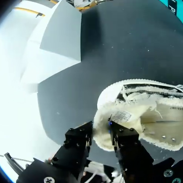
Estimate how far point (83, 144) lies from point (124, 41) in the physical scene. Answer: The distance is about 22.9 cm.
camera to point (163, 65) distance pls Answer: About 12.0 cm from the camera.
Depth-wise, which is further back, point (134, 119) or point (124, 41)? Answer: Point (124, 41) lies farther out.
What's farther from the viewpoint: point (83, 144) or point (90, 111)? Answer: The farther one is point (90, 111).
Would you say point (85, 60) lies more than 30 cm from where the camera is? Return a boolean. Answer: False
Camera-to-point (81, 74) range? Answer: It's about 24.2 cm away.
